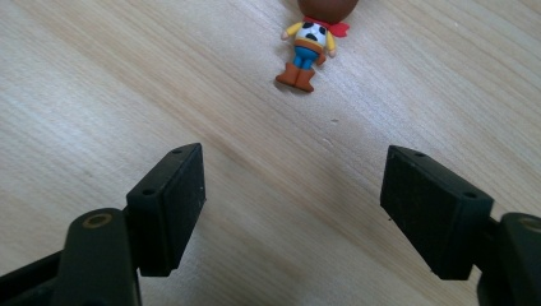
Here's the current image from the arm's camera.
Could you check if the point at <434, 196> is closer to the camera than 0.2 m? yes
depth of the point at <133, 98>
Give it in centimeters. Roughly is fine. 11 cm
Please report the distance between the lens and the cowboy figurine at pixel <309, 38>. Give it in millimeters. 105 mm
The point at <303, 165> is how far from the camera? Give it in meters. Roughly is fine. 0.12 m
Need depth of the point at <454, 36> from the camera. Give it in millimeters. 124 mm
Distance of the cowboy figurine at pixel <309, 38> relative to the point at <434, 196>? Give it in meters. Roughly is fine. 0.07 m
